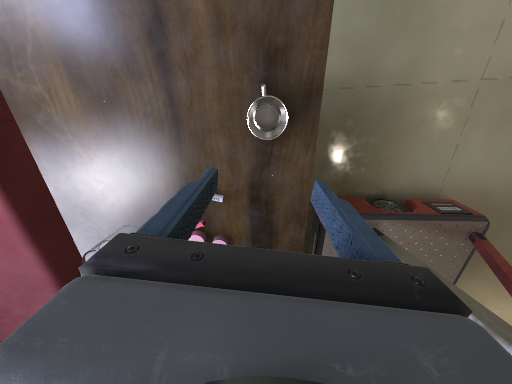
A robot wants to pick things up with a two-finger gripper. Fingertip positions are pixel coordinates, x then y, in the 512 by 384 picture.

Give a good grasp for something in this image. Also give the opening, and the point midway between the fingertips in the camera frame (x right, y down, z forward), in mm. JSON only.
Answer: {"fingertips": [[244, 127], [290, 104]], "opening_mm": 83, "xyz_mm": [18, -123, 312]}

